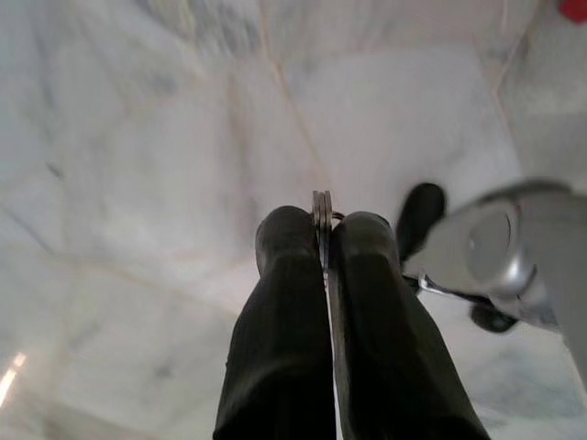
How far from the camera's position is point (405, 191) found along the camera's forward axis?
627 mm

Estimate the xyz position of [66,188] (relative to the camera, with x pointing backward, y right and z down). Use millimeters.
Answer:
(-695, -439, -62)

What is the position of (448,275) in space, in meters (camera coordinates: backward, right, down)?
(-0.281, 0.114, 0.041)

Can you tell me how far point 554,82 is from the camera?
1.905ft

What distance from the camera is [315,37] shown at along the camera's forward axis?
23.30 inches

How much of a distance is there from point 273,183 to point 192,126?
0.17 m

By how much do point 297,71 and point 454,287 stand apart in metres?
0.46

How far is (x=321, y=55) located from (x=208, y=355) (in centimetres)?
59.6

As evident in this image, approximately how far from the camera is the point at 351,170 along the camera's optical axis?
628 millimetres

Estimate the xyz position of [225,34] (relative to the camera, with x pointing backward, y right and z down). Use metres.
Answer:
(-0.605, -0.120, -0.307)

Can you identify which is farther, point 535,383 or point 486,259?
point 535,383

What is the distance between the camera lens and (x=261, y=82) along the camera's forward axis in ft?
2.02

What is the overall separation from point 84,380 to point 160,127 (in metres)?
0.59

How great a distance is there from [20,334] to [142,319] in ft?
1.01

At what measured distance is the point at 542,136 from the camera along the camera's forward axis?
1.945 feet

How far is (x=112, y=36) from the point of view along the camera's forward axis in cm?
62.8

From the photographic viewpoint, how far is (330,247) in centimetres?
9.2

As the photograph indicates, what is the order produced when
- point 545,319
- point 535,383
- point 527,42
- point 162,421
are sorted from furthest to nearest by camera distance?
point 162,421 > point 535,383 > point 527,42 > point 545,319

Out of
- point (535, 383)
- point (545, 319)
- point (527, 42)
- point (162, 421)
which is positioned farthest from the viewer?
point (162, 421)

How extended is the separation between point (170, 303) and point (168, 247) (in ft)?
0.38

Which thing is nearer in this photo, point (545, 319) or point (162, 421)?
point (545, 319)

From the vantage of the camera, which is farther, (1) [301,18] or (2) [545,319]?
(1) [301,18]

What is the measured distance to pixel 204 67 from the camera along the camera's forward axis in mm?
620
